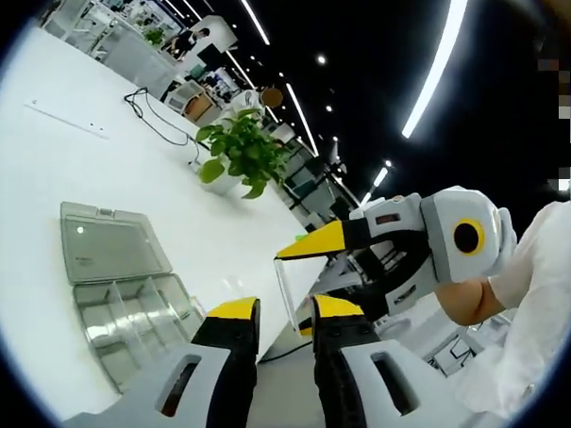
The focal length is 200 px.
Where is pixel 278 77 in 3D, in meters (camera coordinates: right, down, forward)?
(-0.159, -3.419, 4.142)

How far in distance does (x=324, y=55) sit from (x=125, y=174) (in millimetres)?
3776

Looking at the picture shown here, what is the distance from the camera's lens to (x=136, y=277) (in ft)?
0.584

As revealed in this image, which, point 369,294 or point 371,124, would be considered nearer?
point 369,294

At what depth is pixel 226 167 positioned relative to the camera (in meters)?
0.605

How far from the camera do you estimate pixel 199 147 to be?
0.846 meters

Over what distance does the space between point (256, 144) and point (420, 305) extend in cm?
253.8

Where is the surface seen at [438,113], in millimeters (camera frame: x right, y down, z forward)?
(2105, -1363, 1855)

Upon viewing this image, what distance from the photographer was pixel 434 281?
0.425ft

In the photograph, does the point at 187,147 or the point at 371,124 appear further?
the point at 371,124

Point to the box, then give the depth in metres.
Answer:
(120, 278), 0.154 metres

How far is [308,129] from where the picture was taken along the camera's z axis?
500.4 centimetres

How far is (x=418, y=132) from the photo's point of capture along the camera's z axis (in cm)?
245.0

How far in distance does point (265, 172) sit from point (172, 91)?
2.246 meters

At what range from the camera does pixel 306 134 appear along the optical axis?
5.123m

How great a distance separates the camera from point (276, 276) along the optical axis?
614 mm

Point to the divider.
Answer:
[284, 290]

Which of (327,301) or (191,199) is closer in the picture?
(327,301)

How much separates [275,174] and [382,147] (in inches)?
146.10
